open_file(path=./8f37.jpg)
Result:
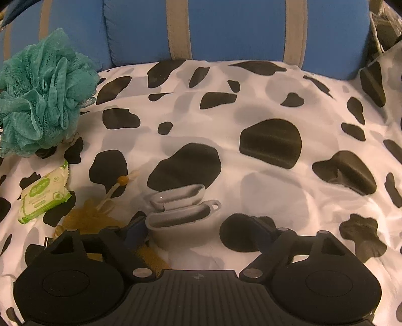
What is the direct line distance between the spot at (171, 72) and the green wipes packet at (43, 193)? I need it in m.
0.302 m
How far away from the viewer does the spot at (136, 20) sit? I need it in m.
0.278 m
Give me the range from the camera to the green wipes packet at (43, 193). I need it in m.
0.185 m
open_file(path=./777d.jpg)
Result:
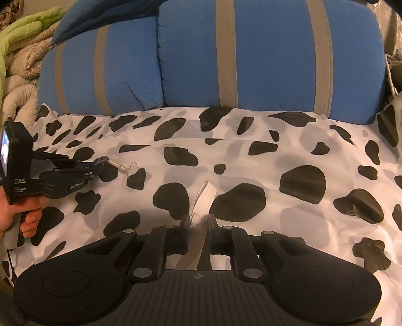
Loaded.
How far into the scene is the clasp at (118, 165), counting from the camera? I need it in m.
0.344 m
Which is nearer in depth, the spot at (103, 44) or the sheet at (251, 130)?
the sheet at (251, 130)
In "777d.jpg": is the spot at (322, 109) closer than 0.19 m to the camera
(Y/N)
N
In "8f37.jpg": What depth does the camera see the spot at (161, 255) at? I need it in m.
0.154 m
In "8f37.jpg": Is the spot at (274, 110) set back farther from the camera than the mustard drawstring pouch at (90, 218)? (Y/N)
Y
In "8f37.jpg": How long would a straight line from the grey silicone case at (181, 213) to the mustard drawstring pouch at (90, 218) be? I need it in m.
0.094 m
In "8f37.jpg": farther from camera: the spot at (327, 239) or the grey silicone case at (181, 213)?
the grey silicone case at (181, 213)
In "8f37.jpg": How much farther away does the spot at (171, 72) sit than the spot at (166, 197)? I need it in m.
0.137 m
